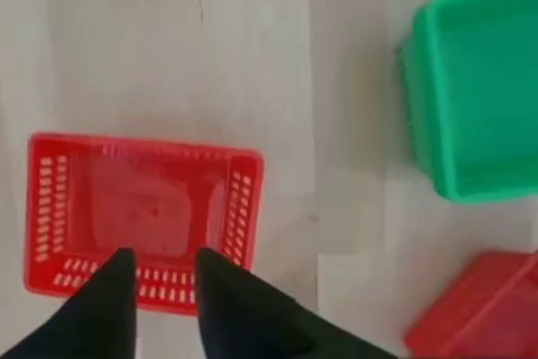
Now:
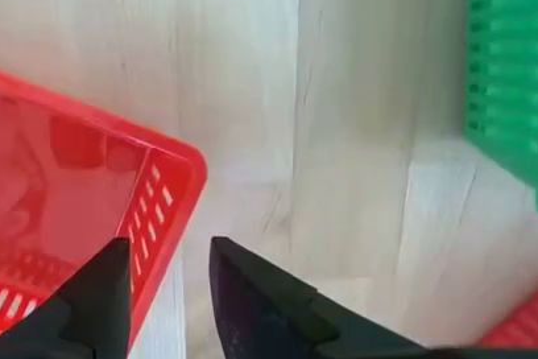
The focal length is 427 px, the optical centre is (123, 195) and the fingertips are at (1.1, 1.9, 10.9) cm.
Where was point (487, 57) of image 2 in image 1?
[415, 116]
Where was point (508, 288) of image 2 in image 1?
[455, 259]
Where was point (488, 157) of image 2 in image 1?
[429, 178]
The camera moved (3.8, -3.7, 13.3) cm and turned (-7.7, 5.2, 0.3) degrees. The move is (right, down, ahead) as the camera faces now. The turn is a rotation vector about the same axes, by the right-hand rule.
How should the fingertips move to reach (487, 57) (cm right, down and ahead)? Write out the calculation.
Same point in image 1: (415, 116)
Lens distortion: small
Corrected for the turn = (415, 116) rotated by (7.7, -5.2, -0.3) degrees = (369, 60)
Disparity in x = 369 - 487 = -118 px
Pixels from centre = 369 - 123 = 246 px
Depth = (focal length × move right - pixels from centre × move ahead) / disparity = (427 × 3.8 - 246 × 13.3) / (-118) = (1622.6 - 3271.8) / (-118) = -1649.2 / (-118) = 14.0 cm
Right of the camera ≈ 12.1 cm
Down from the camera ≈ -4.6 cm
From the fingertips = (right, down, depth) - fingertips = (12.1, -4.6, 14.0) - (1.1, 1.9, 10.9) = (11.0, -6.5, 3.1) cm
Is that point where the fingertips would close? no
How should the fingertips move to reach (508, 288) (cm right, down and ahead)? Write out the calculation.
Same point in image 1: (455, 259)
Lens distortion: small
Corrected for the turn = (455, 259) rotated by (7.7, -5.2, -0.3) degrees = (394, 197)
Disparity in x = 394 - 508 = -114 px
Pixels from centre = 394 - 123 = 271 px
Depth = (focal length × move right - pixels from centre × move ahead) / disparity = (427 × 3.8 - 271 × 13.3) / (-114) = (1622.6 - 3604.3) / (-114) = -1981.7 / (-114) = 17.4 cm
Right of the camera ≈ 15.9 cm
Down from the camera ≈ 3.9 cm
From the fingertips = (right, down, depth) - fingertips = (15.9, 3.9, 17.4) - (1.1, 1.9, 10.9) = (14.8, 2.0, 6.5) cm
Is that point where the fingertips would close? no
